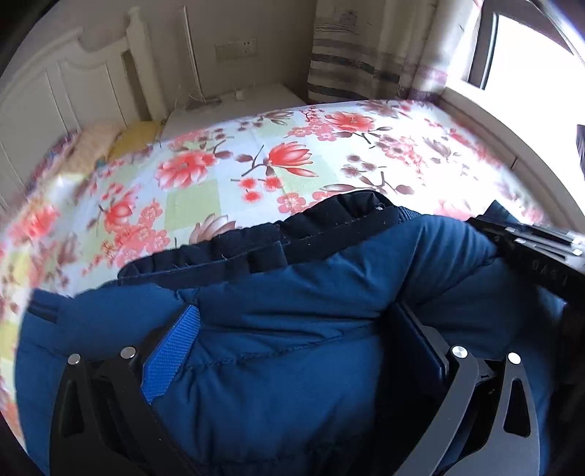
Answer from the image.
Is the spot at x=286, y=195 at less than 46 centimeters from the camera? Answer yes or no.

yes

